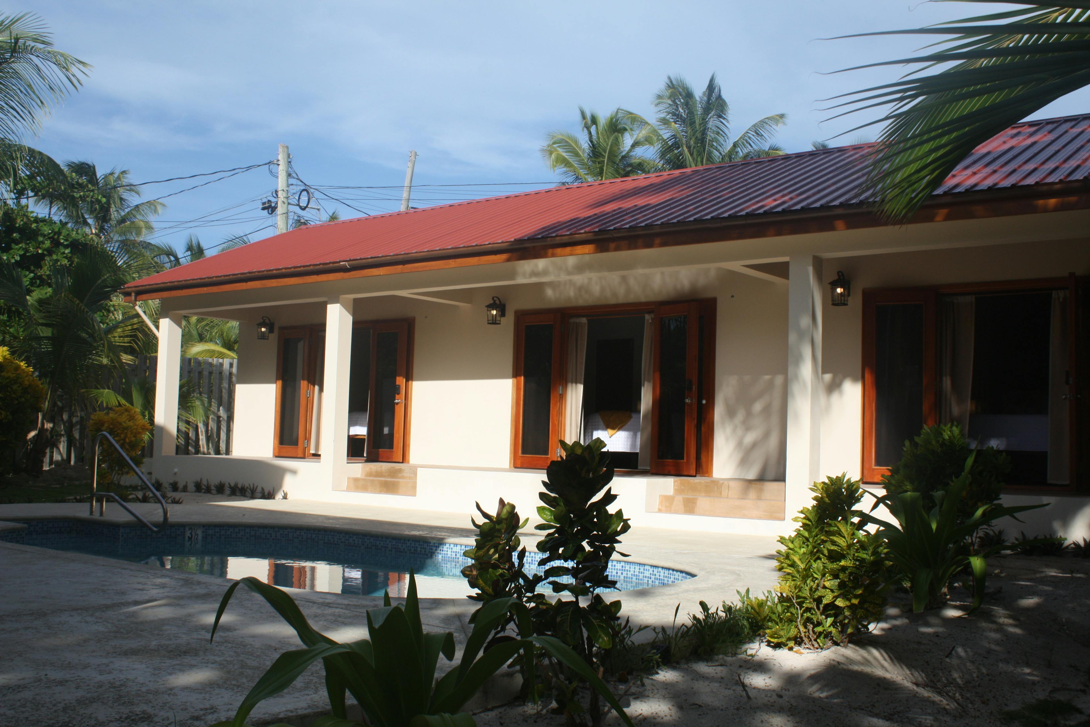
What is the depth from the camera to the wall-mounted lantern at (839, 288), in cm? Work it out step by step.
Edge pixels: (839, 270), (839, 306)
Actual size parallel to the image plane ≈ 35.6 cm
Size in the image = 306 - 270 = 36 px
Focal length ≈ 840 px
Distance = focal length · actual size / size in the image = 840 · 35.6 / 36 = 830.7 cm
